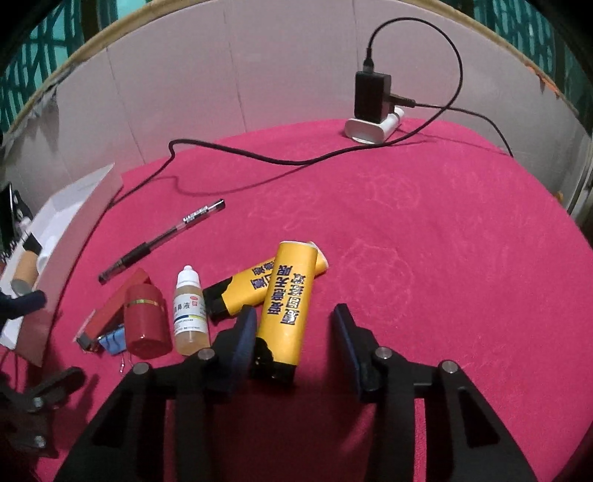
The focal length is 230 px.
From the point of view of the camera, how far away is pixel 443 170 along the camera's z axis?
8.47 inches

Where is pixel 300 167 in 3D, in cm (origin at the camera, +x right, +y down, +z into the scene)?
(0.7, -9.0, 23.6)

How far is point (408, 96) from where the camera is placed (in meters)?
0.308

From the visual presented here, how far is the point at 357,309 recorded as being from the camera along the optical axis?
0.128 m

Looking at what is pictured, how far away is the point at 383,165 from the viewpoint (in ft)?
0.744

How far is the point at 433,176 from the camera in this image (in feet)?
0.682

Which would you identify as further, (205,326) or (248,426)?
(205,326)

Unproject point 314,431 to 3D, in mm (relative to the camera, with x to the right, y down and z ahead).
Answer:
(10, 90, 87)

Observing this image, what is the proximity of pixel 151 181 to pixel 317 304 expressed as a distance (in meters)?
0.289

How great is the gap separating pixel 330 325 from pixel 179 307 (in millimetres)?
88

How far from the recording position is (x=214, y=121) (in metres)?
0.306

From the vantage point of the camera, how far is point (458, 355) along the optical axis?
9.8cm

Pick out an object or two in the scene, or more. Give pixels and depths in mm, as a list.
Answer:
- pale backboard (259, 74): 265 mm

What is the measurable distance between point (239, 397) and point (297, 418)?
0.033 m

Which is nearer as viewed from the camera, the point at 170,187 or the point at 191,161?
the point at 170,187

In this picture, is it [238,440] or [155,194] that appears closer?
[238,440]

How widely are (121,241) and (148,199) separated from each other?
70 mm

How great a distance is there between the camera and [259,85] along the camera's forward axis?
0.278m
